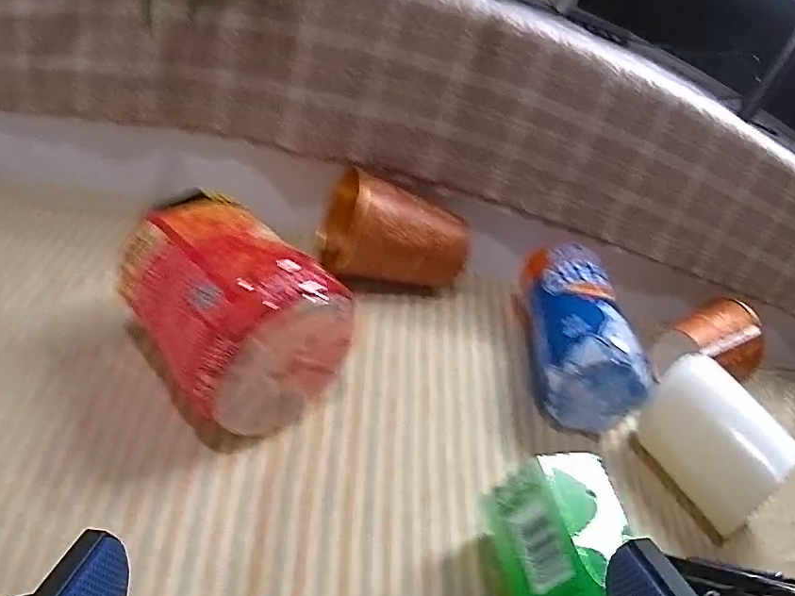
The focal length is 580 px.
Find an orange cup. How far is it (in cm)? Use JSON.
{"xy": [383, 232], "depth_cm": 34.2}
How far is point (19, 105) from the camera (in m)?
0.328
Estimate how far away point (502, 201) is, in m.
0.393
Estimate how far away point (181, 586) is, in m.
0.208
